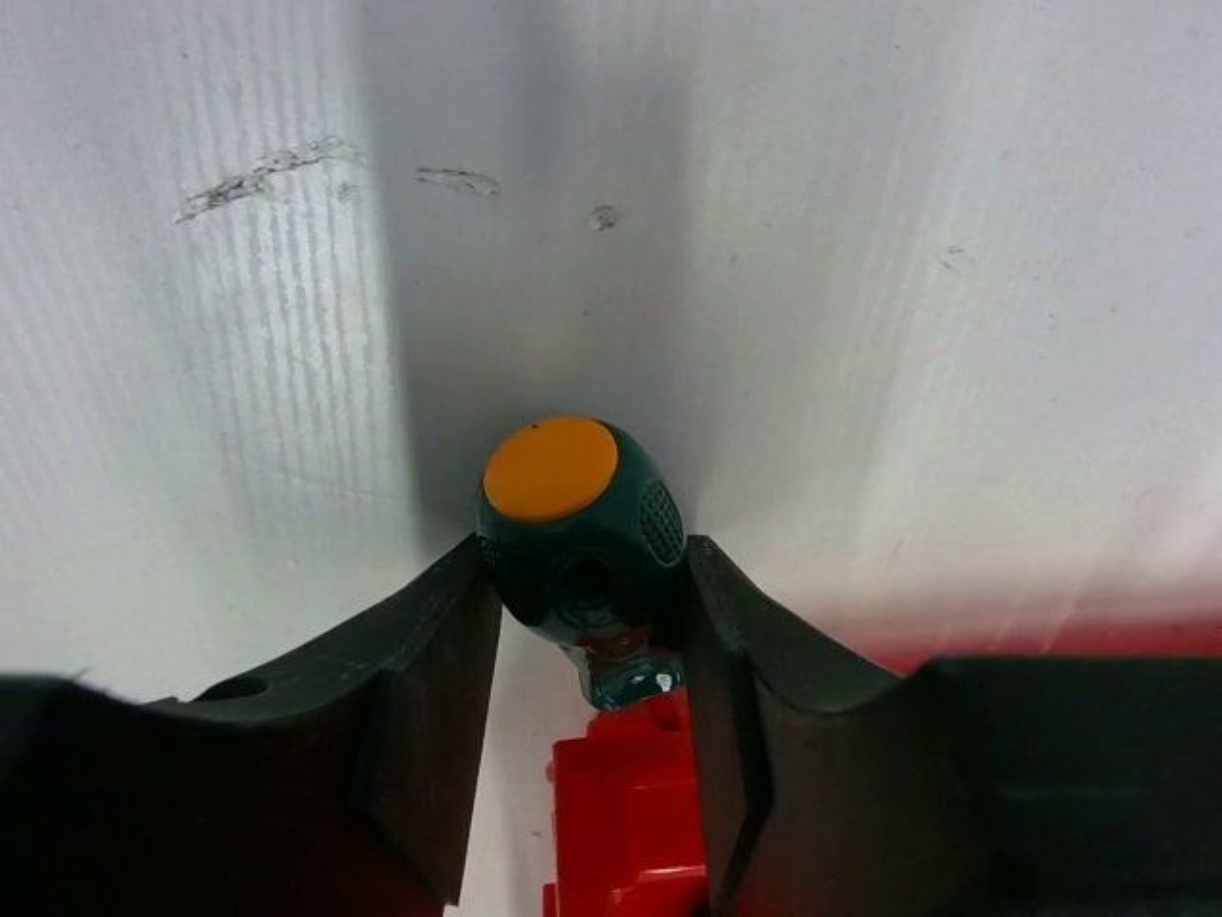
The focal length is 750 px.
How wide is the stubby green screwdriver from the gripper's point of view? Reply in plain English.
From the image, the width of the stubby green screwdriver is estimated at 3.4 centimetres.

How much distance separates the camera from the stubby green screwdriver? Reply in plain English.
Relative to the camera, the stubby green screwdriver sits at a depth of 12.2 centimetres.

